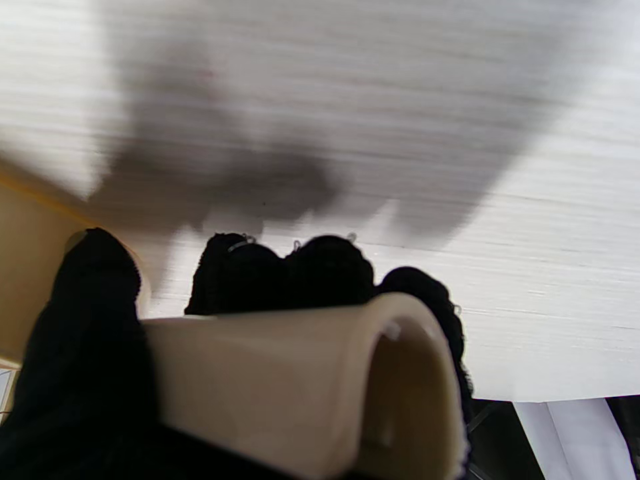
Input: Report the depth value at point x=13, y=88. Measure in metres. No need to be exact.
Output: 0.07 m
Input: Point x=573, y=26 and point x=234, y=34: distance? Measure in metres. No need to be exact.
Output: 0.06 m
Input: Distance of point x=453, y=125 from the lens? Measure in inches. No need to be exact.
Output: 3 in
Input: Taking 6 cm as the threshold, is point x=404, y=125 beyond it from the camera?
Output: yep
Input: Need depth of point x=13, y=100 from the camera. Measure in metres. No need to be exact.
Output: 0.08 m
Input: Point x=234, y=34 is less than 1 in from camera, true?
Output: nope
